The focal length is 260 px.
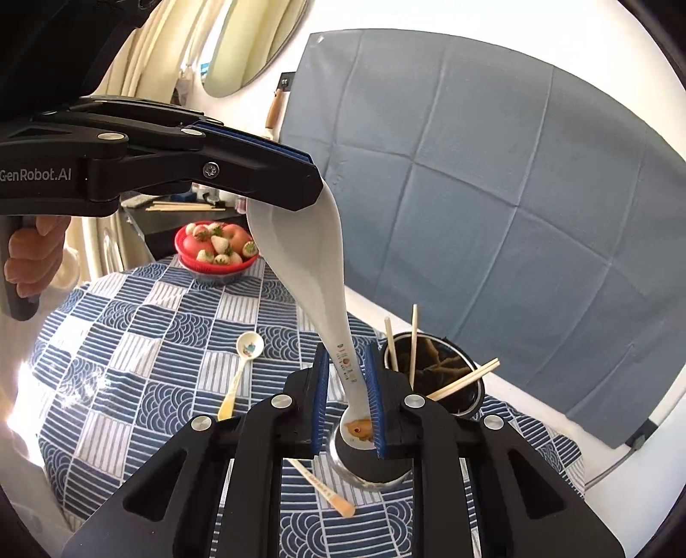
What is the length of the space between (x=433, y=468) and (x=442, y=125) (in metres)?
0.50

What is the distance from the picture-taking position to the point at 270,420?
6.9 centimetres

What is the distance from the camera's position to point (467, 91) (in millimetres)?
334

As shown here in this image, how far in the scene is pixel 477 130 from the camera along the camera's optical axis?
1.158 ft

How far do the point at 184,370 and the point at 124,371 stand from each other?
0.09 metres

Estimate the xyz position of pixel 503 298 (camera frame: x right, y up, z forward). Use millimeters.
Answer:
(290, -23, 410)

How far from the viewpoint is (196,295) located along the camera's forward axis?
438 mm

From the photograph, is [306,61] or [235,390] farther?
[306,61]

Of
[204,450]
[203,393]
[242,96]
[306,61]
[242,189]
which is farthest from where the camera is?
[242,96]

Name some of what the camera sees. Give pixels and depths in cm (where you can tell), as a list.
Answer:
- blue-and-white patterned tablecloth (129, 365): 26.7 cm
- small patterned spoon (249, 346): 37.7 cm
- dark utensil cup (433, 386)

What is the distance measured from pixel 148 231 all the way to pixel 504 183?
71.3cm

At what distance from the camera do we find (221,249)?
0.45 m

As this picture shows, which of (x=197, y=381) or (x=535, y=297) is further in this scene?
(x=535, y=297)

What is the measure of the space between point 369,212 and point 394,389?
0.47m

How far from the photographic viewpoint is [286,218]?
9.6 cm

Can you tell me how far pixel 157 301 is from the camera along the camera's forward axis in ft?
1.26

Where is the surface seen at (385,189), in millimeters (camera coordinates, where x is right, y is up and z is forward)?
(85, 186, 485)

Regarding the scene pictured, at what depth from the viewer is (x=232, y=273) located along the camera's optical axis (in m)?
0.46
